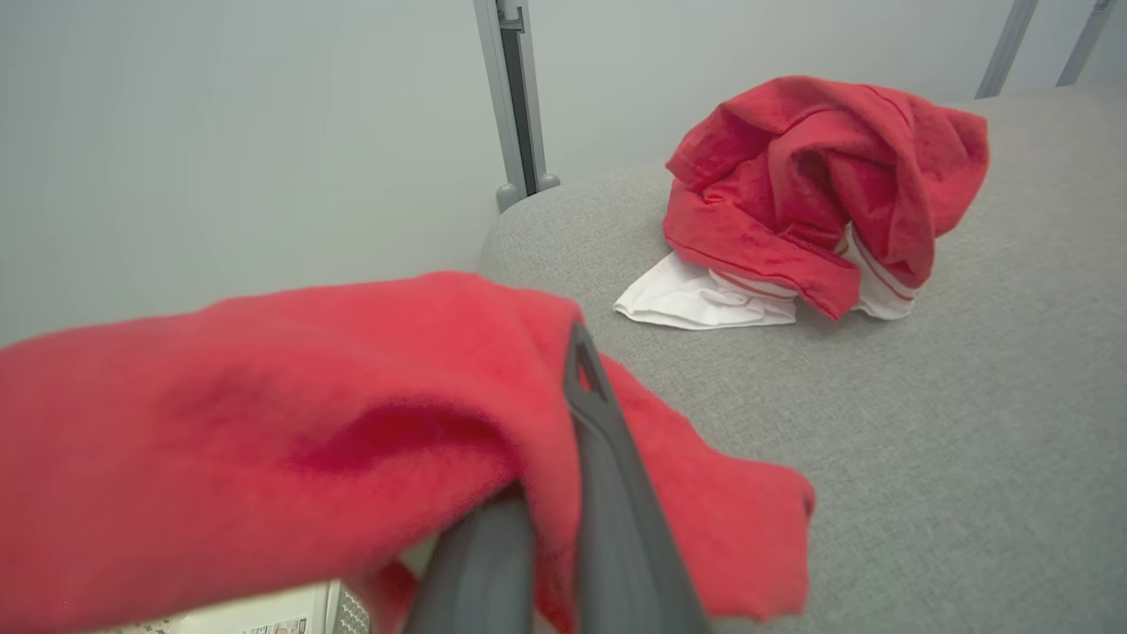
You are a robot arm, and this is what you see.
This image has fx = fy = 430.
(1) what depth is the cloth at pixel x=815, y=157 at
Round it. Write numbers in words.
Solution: Twenty-three centimetres
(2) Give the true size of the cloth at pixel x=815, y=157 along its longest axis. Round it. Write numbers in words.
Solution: Sixteen centimetres
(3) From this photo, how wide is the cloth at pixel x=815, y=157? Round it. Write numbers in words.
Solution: Eleven centimetres
